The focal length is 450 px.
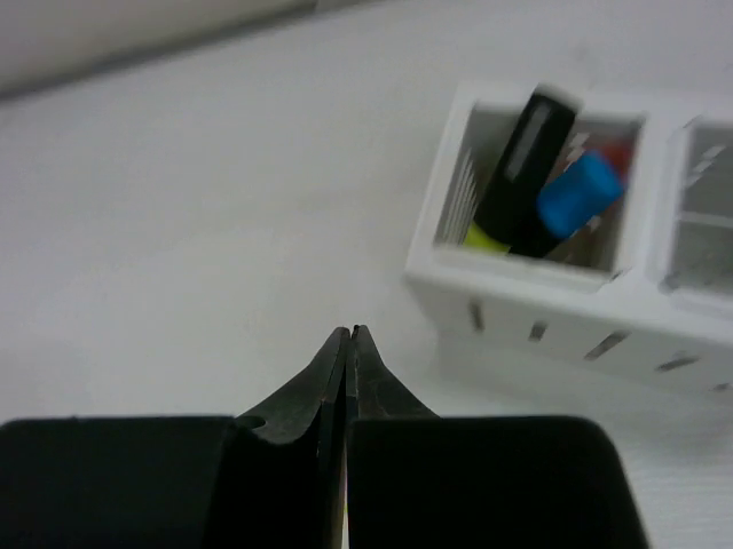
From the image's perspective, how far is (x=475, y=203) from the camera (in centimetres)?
26.5

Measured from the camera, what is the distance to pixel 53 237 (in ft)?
1.437

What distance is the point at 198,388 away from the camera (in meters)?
0.344

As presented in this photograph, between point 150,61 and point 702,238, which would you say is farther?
point 150,61

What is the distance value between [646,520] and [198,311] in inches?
13.06

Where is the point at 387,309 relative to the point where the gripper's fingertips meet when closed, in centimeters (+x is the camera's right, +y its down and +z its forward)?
(1.9, 0.3, 17.5)

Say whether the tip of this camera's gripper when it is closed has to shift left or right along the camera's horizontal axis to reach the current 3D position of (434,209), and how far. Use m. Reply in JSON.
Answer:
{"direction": "right", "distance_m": 0.034}

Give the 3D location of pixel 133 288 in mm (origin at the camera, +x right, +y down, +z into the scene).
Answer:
(-204, 10, 391)

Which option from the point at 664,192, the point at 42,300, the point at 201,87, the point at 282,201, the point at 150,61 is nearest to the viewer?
the point at 664,192

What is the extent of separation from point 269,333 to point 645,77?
0.335 m

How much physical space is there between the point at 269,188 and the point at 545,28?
0.856ft

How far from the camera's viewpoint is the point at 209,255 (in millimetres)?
380

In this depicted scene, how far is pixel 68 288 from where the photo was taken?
1.350 ft

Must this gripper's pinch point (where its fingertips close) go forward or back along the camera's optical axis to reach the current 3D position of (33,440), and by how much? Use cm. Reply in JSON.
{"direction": "back", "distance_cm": 11.6}

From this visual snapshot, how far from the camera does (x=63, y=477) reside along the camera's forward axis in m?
0.031

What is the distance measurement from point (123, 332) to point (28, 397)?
0.103m

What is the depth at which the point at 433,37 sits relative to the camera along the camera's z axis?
0.390 m

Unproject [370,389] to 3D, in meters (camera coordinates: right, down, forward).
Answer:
(0.000, 0.023, 0.092)

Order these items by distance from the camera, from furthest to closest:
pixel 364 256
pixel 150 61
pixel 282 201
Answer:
pixel 150 61, pixel 282 201, pixel 364 256

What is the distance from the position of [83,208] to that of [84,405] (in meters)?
0.193

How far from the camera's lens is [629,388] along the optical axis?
0.269 meters

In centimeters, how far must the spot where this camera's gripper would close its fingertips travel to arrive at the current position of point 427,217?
7.3

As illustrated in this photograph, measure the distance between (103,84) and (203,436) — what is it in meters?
0.586

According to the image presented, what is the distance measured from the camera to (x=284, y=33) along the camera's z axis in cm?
44.2

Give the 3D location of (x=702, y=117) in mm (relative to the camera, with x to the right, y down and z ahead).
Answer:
(132, -63, 176)

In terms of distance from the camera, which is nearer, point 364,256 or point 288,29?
point 364,256

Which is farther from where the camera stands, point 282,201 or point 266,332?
point 282,201
